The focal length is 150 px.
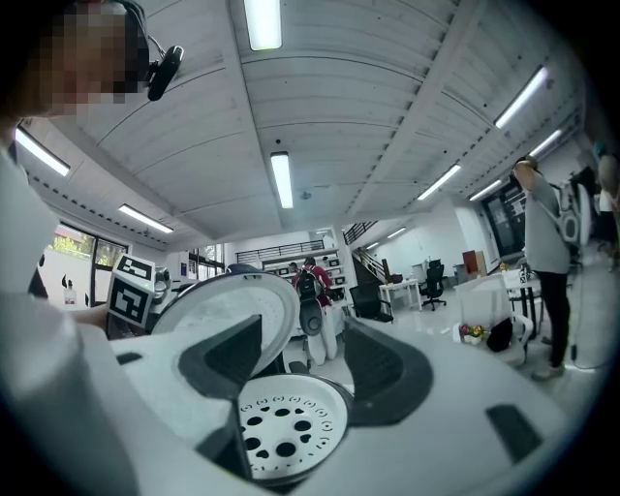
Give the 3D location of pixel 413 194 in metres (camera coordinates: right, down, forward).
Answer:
(2.901, -1.381, 3.168)

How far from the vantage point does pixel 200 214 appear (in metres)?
2.679

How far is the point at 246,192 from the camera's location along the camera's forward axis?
237.8 centimetres

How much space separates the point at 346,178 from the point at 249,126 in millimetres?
1885

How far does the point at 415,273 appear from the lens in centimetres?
400.8

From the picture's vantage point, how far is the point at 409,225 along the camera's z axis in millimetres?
4083

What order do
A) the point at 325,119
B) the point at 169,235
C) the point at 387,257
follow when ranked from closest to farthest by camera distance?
1. the point at 325,119
2. the point at 169,235
3. the point at 387,257

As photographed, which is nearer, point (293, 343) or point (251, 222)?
point (293, 343)

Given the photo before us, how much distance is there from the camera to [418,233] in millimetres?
3847

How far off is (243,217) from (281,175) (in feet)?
6.124

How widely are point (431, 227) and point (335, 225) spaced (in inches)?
113.58

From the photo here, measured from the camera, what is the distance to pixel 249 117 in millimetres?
1029

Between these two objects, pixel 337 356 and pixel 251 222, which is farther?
pixel 251 222

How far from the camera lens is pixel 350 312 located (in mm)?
3256

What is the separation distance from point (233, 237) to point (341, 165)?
311.7 centimetres

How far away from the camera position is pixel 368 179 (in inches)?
99.32

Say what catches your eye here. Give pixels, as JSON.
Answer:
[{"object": "plate", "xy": [286, 435]}]

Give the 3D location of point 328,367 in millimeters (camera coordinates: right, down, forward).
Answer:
(370, 1662, 1665)
